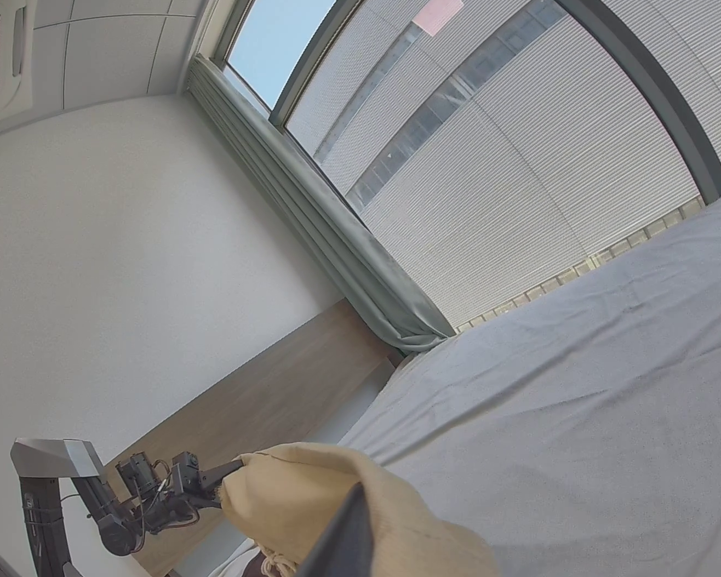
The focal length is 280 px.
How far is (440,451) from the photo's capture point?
0.56m

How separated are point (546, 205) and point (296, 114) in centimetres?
143.9

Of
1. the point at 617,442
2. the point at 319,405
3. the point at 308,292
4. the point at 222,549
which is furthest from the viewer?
the point at 308,292

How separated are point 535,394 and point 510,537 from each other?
1.051 feet

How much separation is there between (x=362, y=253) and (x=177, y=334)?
3.005 feet

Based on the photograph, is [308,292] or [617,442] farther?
[308,292]

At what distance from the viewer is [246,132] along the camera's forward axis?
154.3cm

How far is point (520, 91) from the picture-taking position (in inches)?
35.51

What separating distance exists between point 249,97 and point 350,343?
5.685 feet

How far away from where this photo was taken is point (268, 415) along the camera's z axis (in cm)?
101.5

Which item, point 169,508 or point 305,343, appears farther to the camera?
point 305,343

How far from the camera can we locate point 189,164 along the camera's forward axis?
1535mm

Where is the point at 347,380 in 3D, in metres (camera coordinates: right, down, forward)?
(-0.067, 0.426, 1.286)

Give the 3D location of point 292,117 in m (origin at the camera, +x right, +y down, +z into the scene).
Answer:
(-0.418, -1.041, 1.603)

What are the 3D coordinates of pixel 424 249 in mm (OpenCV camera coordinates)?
(311, -198, 1381)

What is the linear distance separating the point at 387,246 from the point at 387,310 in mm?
341

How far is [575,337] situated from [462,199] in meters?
0.80

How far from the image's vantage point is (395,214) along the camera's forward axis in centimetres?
141.2

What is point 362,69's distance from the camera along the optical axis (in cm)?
124.4

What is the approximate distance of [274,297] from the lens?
1.39 m

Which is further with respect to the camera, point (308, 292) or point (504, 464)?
point (308, 292)

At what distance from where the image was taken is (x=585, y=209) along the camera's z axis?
90.3 cm

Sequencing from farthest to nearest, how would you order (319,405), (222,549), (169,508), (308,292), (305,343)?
(308,292)
(305,343)
(319,405)
(222,549)
(169,508)
